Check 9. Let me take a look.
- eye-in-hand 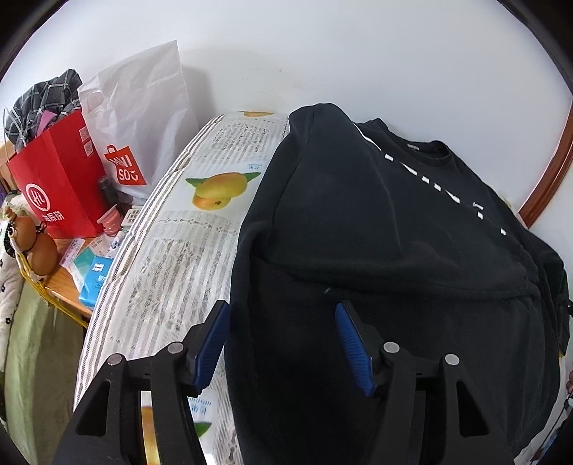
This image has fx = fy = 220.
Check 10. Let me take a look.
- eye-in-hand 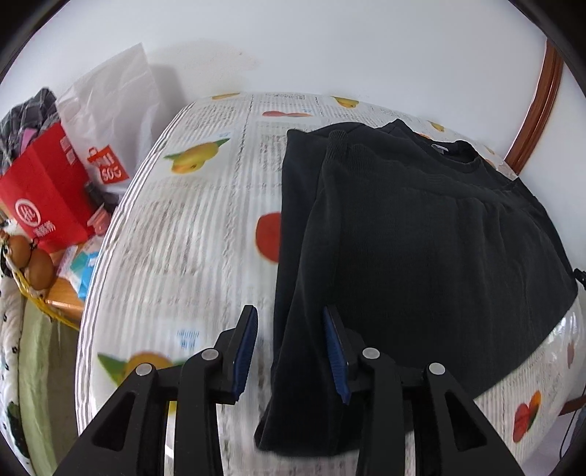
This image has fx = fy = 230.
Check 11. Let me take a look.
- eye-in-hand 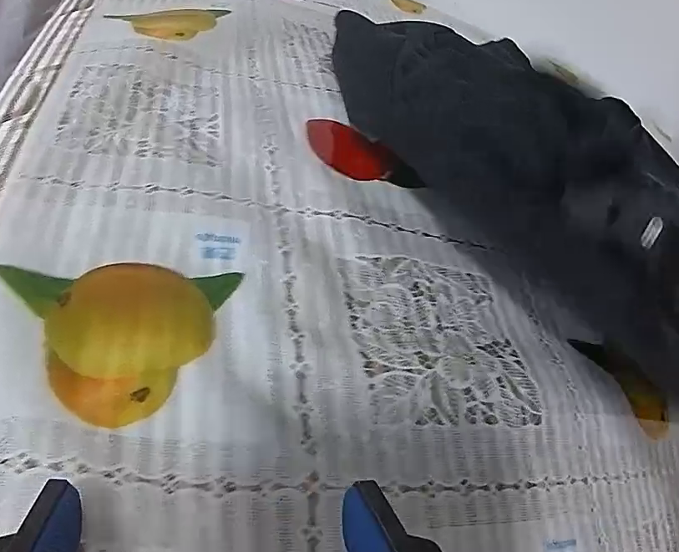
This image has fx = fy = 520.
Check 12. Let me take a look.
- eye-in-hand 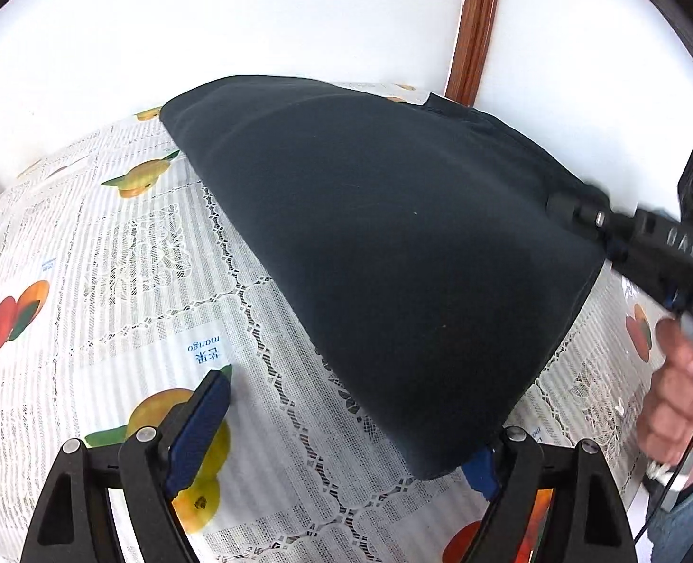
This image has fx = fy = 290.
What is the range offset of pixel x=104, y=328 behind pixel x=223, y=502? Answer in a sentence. Pixel x=104, y=328 is 38mm farther back.
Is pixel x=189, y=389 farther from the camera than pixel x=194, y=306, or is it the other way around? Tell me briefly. Pixel x=194, y=306.
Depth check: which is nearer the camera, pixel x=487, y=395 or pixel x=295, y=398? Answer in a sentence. Pixel x=487, y=395 sits closer.
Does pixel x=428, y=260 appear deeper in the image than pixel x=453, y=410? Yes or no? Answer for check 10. Yes.
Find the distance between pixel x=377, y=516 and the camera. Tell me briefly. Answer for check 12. Around 83mm.
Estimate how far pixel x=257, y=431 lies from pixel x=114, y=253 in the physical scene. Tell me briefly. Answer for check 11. roughly 82mm
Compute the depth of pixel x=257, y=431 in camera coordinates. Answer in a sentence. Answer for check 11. I'd estimate 144mm.
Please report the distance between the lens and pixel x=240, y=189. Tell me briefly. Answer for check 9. Maybe 223mm.
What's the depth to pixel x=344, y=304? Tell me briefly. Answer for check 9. Around 107mm.
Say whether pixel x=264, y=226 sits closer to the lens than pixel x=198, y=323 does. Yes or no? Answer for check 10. No.
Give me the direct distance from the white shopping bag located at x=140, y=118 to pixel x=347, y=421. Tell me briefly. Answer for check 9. Estimated: 460mm.
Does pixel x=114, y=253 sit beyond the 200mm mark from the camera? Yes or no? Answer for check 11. No.
